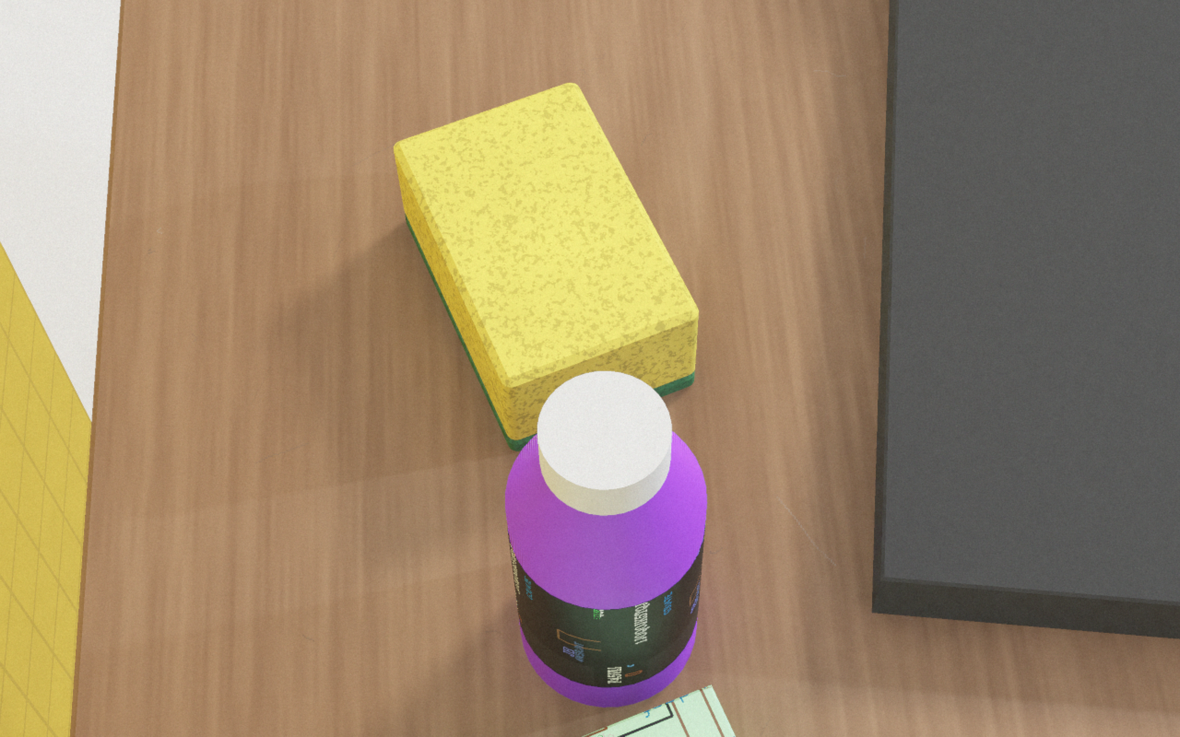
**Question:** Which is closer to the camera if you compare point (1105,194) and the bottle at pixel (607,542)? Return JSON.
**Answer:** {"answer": "bottle at pixel (607,542)"}

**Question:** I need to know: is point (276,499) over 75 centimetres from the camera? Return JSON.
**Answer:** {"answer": false}

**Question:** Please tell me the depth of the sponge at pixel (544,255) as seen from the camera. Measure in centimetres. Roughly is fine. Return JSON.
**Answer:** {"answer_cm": 54}

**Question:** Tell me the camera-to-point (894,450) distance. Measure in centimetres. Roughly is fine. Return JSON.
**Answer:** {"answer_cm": 52}

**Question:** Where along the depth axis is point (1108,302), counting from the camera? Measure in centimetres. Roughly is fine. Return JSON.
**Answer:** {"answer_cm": 55}

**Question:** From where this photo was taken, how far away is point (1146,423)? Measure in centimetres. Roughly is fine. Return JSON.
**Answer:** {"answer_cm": 53}

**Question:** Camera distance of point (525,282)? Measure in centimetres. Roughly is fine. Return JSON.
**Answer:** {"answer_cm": 53}

